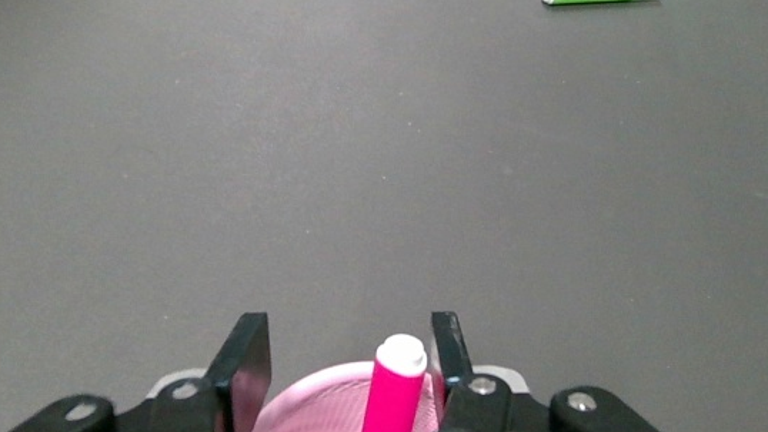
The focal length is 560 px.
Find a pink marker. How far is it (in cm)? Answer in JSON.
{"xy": [398, 371], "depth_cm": 14.8}
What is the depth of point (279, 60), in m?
0.394
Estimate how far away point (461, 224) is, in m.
0.330
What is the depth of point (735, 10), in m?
0.545
